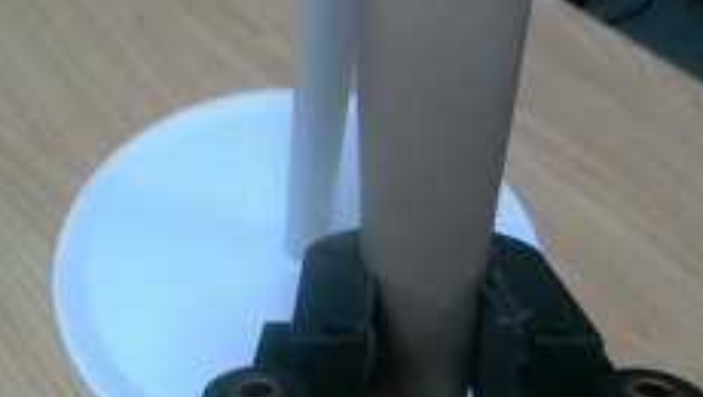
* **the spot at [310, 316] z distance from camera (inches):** 3.1
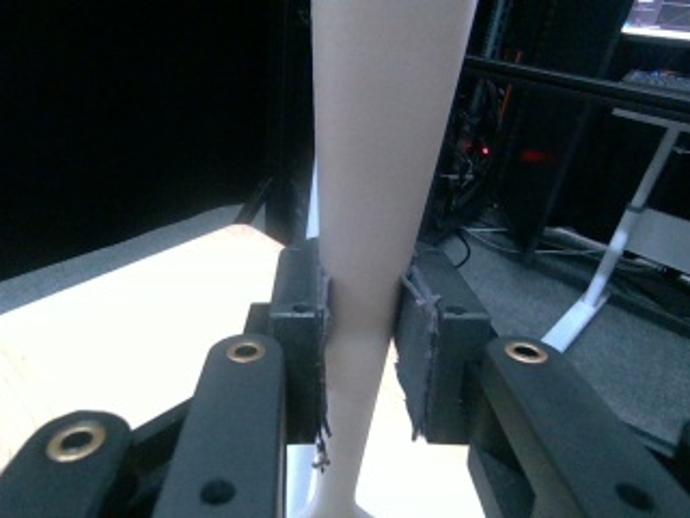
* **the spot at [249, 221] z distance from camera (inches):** 57.6
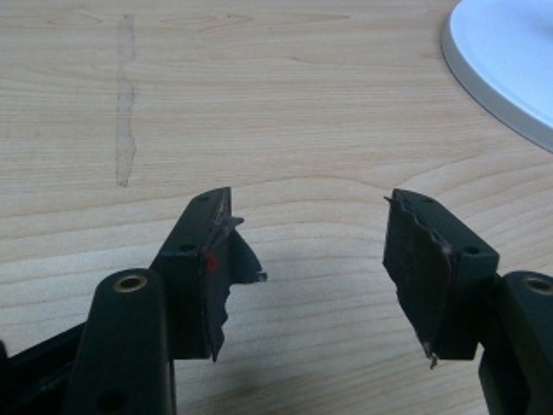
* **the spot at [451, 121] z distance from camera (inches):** 8.3
